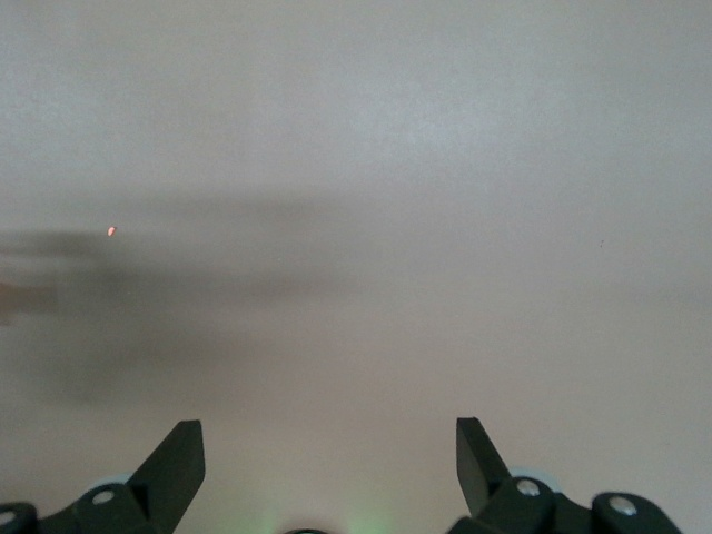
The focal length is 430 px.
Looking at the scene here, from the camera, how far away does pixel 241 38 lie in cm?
50.2

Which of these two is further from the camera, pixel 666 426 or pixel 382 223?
pixel 666 426

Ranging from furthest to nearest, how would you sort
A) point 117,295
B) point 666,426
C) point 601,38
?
1. point 666,426
2. point 117,295
3. point 601,38

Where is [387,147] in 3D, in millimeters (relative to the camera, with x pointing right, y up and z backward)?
(36, 152, -538)

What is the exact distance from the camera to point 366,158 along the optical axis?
1.775 feet

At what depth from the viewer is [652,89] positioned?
525mm

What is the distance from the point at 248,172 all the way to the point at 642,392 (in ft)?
2.119

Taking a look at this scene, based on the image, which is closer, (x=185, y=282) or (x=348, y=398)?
(x=185, y=282)

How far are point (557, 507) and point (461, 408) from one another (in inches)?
22.39

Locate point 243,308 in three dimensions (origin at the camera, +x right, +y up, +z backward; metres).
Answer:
(-0.159, -0.055, -0.590)

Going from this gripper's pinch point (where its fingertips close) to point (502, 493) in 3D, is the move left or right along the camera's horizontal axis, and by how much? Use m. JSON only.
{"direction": "right", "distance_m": 0.046}

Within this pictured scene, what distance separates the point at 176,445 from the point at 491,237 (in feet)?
1.661

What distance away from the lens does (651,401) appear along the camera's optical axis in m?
0.639

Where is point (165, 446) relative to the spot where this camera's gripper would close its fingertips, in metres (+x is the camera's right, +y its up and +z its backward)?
(-0.048, 0.006, 0.034)

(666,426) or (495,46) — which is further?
(666,426)

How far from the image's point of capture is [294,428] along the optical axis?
64.0 cm

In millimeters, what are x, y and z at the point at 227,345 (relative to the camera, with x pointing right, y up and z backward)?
(-184, -108, -604)

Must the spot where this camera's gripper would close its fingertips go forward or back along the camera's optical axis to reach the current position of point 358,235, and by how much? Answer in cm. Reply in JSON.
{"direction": "forward", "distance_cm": 40.3}

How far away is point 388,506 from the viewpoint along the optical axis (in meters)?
0.680

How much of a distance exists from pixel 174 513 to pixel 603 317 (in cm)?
62.3

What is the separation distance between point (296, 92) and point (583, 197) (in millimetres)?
390

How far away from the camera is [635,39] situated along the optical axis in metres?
0.510

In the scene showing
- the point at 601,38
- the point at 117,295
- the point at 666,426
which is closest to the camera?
the point at 601,38

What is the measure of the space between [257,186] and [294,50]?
0.167 m

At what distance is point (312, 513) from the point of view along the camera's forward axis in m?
0.681

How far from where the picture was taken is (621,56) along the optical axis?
1.687 ft

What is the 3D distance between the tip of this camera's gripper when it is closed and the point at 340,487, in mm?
579
